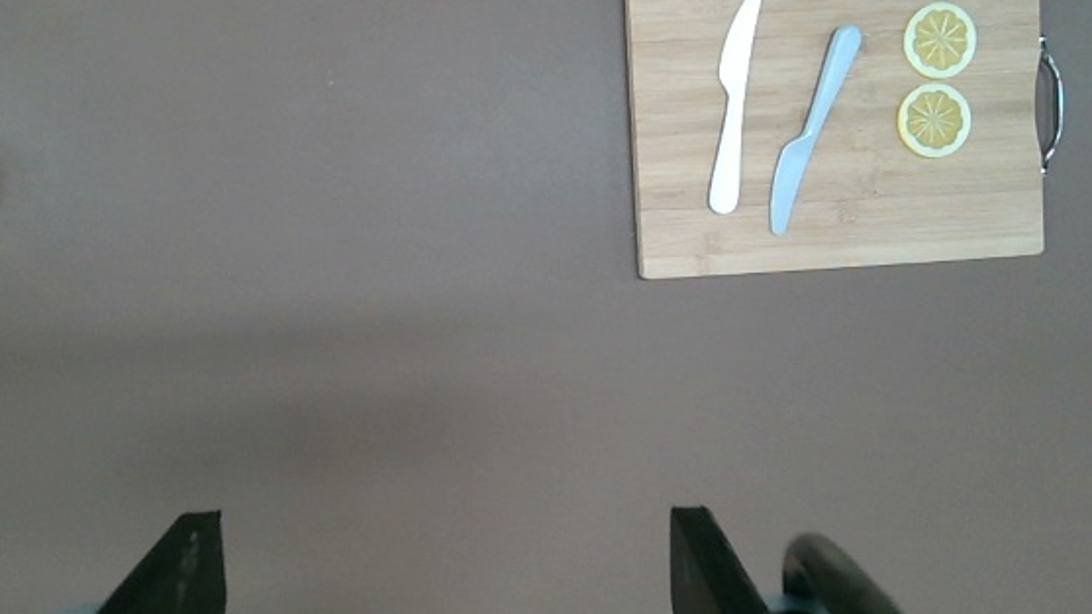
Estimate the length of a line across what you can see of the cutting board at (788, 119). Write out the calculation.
Actual size: about 33.0 cm
Edge pixels: (631, 128), (1033, 107)
Apparent size = sqrt((1033 - 631)^2 + (128 - 107)^2) = 403 px
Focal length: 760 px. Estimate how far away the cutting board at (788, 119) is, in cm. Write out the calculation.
Distance = focal length * actual size / apparent size = 760 * 33.0 / 403 = 62.2 cm
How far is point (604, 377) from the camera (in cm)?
62.4
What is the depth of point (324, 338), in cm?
61.7
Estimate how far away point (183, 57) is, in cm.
60.2
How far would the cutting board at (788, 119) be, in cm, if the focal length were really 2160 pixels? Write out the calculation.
Distance = focal length * actual size / apparent size = 2160 * 33.0 / 403 = 176.9 cm
